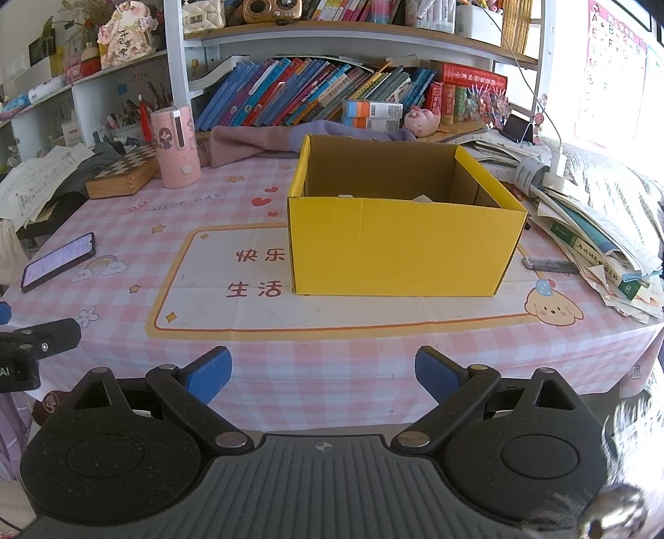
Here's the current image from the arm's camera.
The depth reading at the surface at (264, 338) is 30.0 cm.
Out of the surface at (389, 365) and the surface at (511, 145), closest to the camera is the surface at (389, 365).
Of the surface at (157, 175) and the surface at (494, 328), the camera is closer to the surface at (494, 328).
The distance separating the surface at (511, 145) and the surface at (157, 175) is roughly 83.2 cm.
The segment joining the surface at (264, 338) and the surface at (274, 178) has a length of 38.9 cm.
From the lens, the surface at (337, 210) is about 27.3 cm away.
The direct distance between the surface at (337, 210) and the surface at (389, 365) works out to 15.1 cm.
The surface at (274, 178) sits 59.1 cm from the camera.
